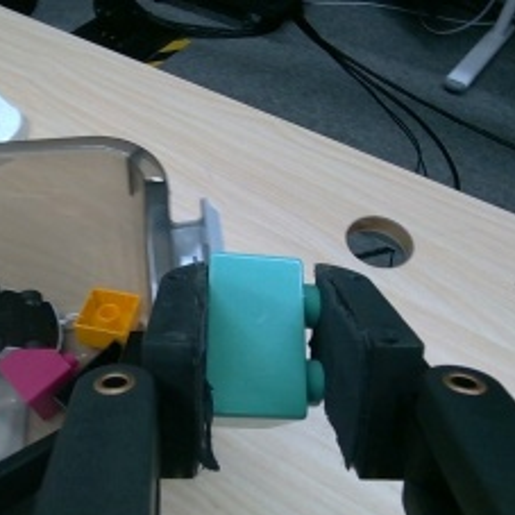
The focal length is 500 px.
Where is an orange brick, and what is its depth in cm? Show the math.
Pixel: (110, 314)
Endpoints: (100, 348), (112, 292)
Size in pixels = √((112 − 100)² + (348 − 292)²) = 57 px
True size ≈ 3.6 cm
Depth = focal length × true size / size in pixels = 500 × 3.6 / 57 = 31.6 cm
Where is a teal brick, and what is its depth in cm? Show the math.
Pixel: (257, 334)
Endpoints: (264, 255), (264, 425)
Size in pixels = 425 − 255 = 170 px
True size ≈ 3.5 cm
Depth = focal length × true size / size in pixels = 500 × 3.5 / 170 = 10.3 cm
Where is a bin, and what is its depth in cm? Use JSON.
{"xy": [144, 189], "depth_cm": 21.8}
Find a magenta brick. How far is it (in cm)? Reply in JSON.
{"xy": [41, 375], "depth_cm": 26.5}
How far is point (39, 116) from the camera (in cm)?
45.1
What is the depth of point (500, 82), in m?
1.55
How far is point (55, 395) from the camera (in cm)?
27.3
